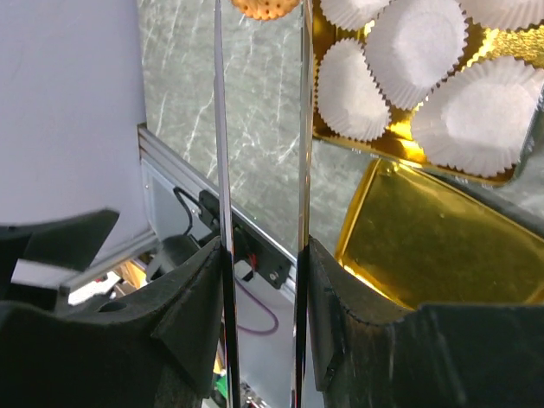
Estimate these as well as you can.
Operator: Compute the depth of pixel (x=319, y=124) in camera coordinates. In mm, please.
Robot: 317
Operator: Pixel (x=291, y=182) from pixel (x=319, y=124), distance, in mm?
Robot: 120
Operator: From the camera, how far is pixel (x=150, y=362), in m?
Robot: 0.061
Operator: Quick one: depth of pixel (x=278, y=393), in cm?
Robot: 72.9
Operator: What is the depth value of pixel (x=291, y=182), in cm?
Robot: 42.4
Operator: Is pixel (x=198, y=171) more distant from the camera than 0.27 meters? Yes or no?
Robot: Yes
